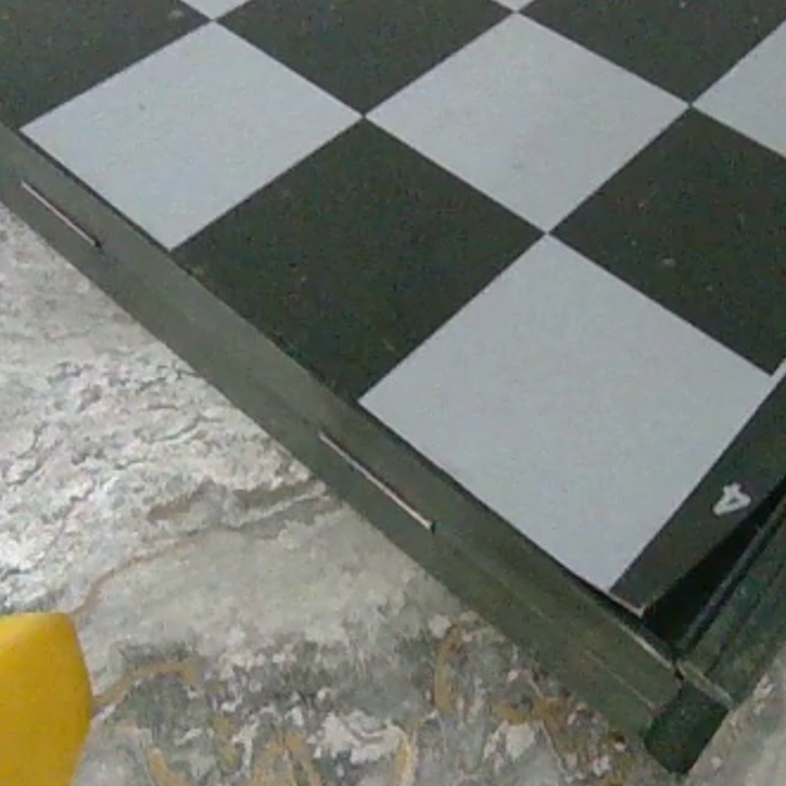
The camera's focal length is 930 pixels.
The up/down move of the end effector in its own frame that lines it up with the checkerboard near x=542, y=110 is 3.4 centimetres up.
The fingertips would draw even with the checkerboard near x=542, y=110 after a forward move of 8.9 centimetres.
